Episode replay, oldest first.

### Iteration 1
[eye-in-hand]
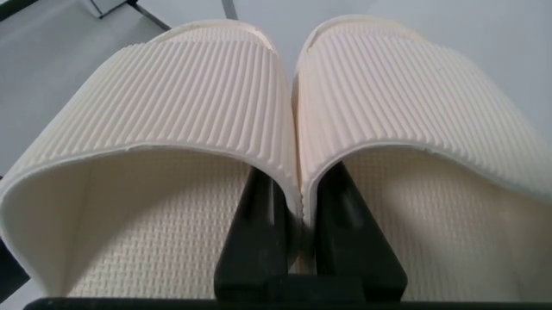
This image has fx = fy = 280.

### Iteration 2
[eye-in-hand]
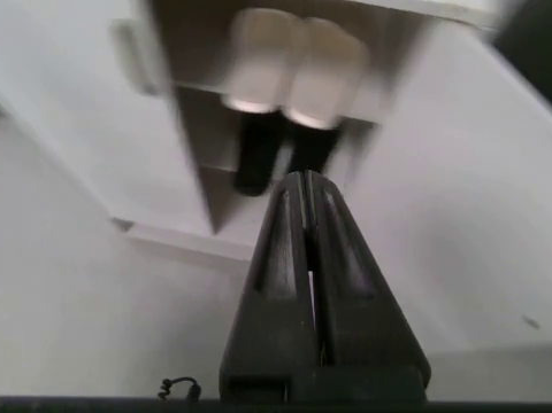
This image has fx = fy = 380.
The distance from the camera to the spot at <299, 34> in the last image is 21.3 inches.
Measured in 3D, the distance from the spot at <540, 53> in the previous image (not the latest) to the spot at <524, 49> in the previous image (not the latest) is 0.7 inches.
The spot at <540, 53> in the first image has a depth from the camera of 14.3 inches.
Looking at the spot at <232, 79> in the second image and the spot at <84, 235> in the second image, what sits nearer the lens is the spot at <232, 79> in the second image.
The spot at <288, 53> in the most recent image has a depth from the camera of 20.9 inches.
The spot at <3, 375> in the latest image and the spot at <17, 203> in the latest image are 18.8 inches apart.
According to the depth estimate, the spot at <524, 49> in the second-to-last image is 14.7 inches from the camera.
